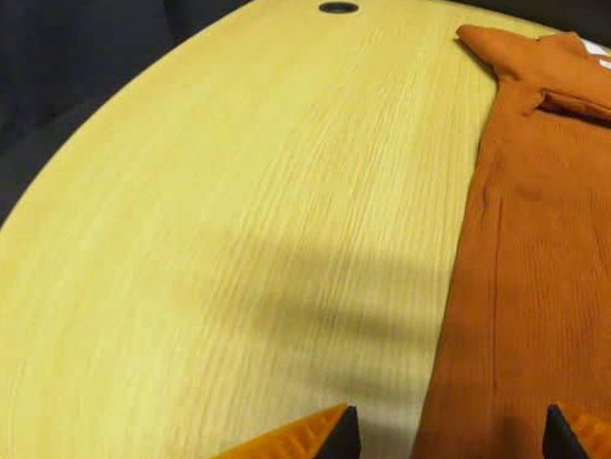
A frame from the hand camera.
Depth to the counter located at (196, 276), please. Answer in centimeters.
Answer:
I'd estimate 22.2 centimeters.
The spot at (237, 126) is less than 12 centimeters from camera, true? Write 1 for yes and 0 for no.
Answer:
0
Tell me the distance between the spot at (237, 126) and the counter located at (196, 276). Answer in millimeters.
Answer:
Best guess: 144 millimeters.
